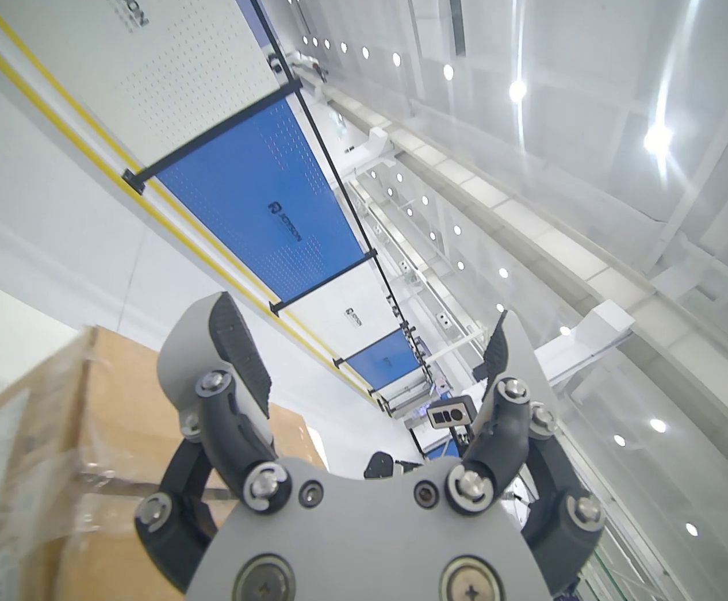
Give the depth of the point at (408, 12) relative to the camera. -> 784 cm
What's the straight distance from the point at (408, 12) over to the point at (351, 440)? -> 1154 cm
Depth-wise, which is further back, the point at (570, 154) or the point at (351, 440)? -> the point at (570, 154)
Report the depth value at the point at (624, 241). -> 633 cm
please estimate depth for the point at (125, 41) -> 124 cm
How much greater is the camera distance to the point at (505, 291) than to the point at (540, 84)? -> 303 cm
